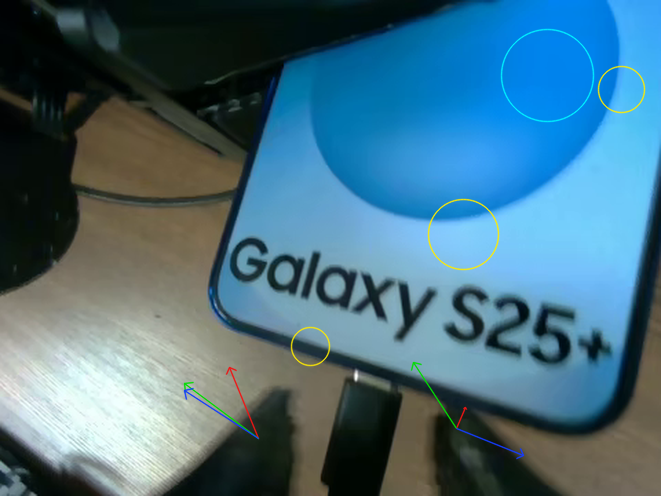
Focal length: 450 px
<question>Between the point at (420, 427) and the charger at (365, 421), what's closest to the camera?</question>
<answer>The charger at (365, 421).</answer>
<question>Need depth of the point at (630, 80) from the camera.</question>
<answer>69 millimeters.</answer>
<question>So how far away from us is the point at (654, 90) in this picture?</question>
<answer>67 millimeters.</answer>
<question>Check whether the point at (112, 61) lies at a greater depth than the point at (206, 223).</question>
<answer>Nope.</answer>
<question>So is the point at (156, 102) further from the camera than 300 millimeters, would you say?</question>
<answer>Nope.</answer>
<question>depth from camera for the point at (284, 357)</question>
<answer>374 millimeters.</answer>
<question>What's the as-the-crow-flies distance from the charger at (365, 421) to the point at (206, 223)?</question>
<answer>377 millimeters.</answer>
